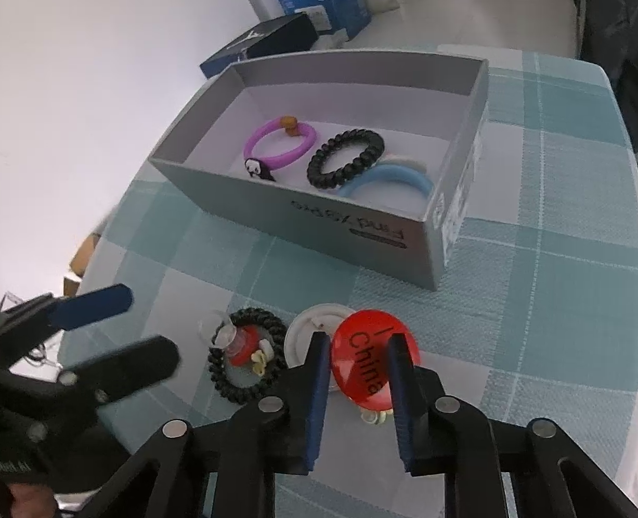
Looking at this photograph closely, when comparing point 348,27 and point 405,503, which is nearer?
point 405,503

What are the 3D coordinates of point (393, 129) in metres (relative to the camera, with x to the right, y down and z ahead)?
(0.046, -0.083, 0.188)

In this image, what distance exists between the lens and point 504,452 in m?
0.053

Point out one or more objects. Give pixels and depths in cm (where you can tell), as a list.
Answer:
- plain white wall (107, 44)
- dark blue shoebox (258, 47): 80.9 cm

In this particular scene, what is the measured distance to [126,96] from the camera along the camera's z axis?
770mm

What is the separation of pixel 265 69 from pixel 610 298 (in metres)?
0.247

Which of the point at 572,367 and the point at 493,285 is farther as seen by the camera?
the point at 493,285

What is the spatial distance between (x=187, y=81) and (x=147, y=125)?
0.688ft

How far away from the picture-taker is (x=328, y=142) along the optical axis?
198 millimetres

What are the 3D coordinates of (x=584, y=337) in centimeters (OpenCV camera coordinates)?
(11.4, 3.5, 10.1)

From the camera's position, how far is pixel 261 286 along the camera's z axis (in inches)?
7.10

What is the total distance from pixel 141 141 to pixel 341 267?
100.2 centimetres

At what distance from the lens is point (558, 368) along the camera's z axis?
101 mm

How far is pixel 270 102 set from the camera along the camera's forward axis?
0.223 meters

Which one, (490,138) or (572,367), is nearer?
(572,367)

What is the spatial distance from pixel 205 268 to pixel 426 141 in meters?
0.162

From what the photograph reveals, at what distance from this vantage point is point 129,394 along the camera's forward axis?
9.5 cm

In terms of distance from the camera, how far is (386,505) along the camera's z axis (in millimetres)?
106
